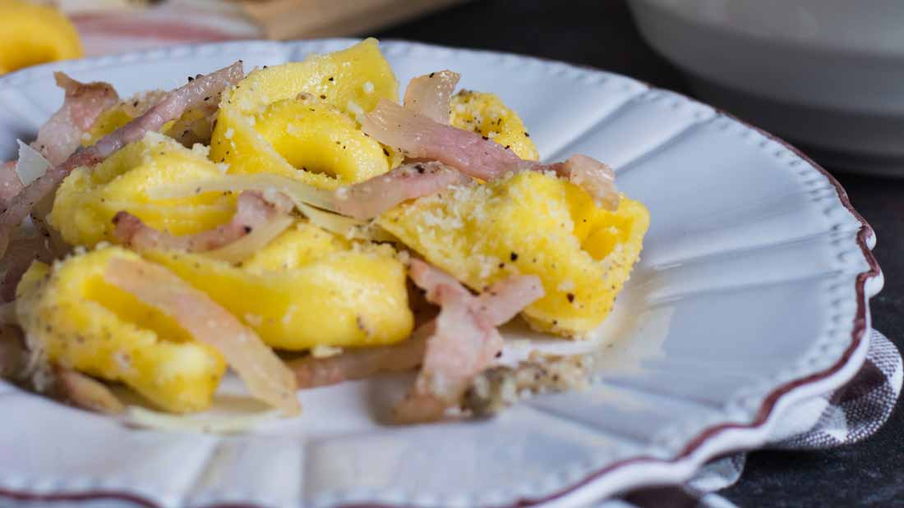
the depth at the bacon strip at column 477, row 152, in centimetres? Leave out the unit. 38.6
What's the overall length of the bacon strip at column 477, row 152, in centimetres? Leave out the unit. 6.3
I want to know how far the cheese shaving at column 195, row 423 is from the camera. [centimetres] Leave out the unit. 32.3
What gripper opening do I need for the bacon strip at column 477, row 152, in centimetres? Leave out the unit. 0.9
